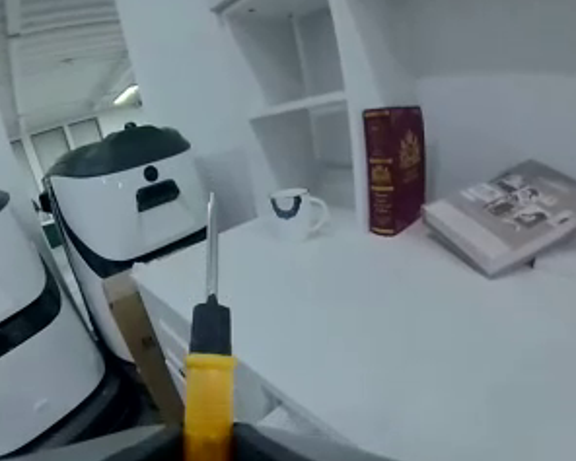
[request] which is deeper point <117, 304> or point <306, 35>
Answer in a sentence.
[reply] The more distant is point <306, 35>.
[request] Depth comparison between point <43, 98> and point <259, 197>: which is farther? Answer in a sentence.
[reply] Point <43, 98> is further.
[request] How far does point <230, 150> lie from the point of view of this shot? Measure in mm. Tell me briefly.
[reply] Estimated at 1216 mm.
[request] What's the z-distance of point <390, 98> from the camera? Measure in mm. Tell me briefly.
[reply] Close to 587 mm.
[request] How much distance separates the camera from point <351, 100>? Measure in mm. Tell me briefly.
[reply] Roughly 510 mm from the viewpoint.
